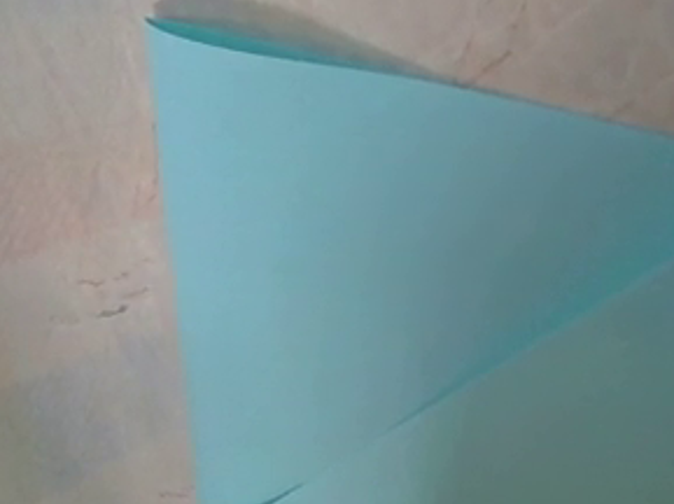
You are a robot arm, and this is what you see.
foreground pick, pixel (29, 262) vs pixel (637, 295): Pixel (637, 295).
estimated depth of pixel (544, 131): 6.3cm.
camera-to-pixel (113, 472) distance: 14.4cm.
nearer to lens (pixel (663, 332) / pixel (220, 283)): Pixel (663, 332).
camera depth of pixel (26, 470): 17.8cm.
